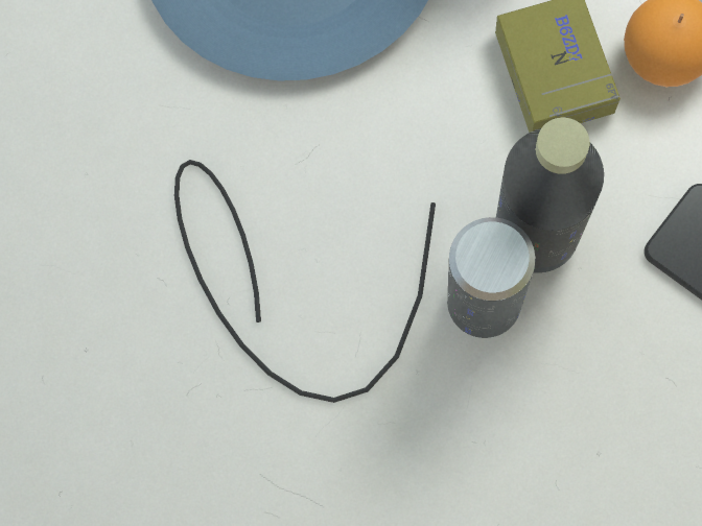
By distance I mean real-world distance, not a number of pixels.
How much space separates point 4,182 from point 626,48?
47.1 centimetres

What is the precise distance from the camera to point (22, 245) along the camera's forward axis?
0.90 meters

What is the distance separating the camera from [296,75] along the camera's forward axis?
906 mm

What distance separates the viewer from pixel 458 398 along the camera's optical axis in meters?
0.85

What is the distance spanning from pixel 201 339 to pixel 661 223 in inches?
13.49

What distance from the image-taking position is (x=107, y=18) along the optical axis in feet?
3.10

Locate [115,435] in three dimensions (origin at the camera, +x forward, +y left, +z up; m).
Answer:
(0.865, 0.167, -0.122)

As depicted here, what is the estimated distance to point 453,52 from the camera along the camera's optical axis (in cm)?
91.8

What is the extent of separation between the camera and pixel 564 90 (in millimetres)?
871

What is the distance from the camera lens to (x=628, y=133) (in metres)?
0.89

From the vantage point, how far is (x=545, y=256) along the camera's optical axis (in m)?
0.82

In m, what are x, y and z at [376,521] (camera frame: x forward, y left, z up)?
(0.838, -0.018, -0.179)

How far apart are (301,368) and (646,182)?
0.29 meters

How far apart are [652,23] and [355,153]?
23.4cm

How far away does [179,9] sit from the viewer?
0.93 m

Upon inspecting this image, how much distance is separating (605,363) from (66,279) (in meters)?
0.40

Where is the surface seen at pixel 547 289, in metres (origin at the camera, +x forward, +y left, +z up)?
(0.869, -0.142, -0.019)

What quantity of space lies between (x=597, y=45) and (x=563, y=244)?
0.555 ft
